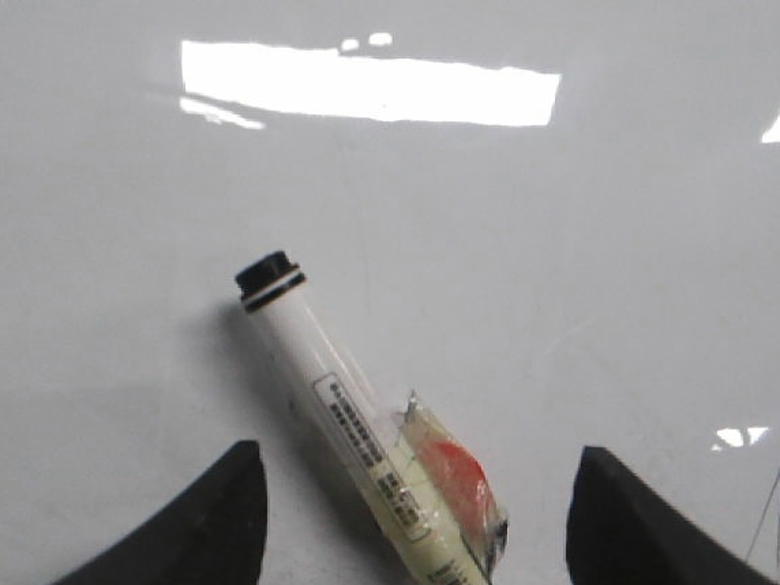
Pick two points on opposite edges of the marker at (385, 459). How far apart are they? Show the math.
Physical size ≈ 1.5 cm
Endpoints: (354, 479), (409, 444)
Size in pixels = √((409 − 354)² + (479 − 444)²) = 65 px
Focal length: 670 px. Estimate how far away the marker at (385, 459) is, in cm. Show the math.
Depth = focal length × physical size ÷ size in pixels = 670 × 1.5 ÷ 65 = 15.5 cm
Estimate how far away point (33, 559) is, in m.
0.15
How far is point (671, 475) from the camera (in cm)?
20.5
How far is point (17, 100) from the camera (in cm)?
15.3
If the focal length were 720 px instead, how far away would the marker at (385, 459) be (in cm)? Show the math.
Depth = focal length × physical size ÷ size in pixels = 720 × 1.5 ÷ 65 = 16.6 cm
